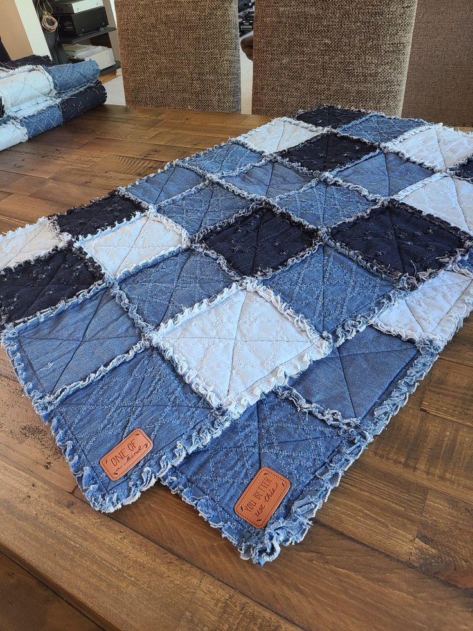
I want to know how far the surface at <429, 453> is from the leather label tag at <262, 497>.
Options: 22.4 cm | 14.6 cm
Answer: 14.6 cm
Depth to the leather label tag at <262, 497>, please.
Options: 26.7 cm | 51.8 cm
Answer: 51.8 cm
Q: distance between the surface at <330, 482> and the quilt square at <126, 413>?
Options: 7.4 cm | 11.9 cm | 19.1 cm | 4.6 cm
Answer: 19.1 cm
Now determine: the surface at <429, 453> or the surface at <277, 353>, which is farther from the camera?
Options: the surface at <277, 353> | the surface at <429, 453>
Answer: the surface at <277, 353>
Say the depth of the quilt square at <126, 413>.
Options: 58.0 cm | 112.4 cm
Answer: 58.0 cm
